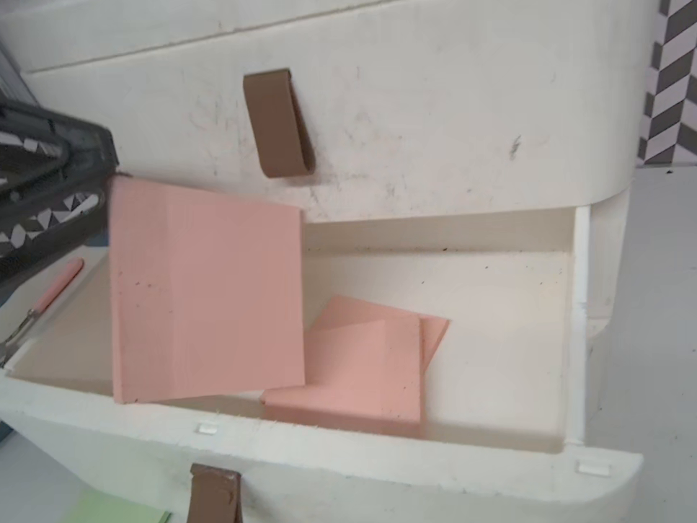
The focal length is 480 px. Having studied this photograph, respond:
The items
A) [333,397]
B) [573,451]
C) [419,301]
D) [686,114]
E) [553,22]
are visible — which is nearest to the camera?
[573,451]

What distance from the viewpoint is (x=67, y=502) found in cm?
32.0

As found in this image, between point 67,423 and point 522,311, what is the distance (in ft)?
0.707

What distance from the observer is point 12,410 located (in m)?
0.187

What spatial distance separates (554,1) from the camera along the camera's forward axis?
16.1 cm

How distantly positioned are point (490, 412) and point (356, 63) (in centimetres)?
15.1

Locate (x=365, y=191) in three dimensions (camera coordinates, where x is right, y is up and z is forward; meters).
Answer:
(0.008, 0.027, 0.216)

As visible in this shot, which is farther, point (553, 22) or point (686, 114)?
point (686, 114)

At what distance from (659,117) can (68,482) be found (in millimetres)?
592

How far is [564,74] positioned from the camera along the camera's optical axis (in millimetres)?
171

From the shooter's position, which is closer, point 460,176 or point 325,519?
point 325,519

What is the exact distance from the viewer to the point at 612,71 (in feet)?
0.560

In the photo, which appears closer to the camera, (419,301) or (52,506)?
(419,301)

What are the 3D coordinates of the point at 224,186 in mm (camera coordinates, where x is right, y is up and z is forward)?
(-58, 31, 233)

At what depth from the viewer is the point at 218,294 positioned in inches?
8.61

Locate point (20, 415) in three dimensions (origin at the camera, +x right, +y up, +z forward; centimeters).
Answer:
(-13.2, -5.8, 18.8)

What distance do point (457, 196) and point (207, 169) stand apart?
11.4cm

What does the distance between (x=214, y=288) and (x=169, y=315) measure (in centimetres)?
2.3

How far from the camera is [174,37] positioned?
0.647 ft

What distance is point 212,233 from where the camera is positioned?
22.2 cm

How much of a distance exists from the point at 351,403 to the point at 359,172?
100mm

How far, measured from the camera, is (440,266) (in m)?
0.290

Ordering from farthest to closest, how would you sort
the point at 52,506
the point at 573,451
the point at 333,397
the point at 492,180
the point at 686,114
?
the point at 686,114 > the point at 52,506 > the point at 333,397 > the point at 492,180 > the point at 573,451
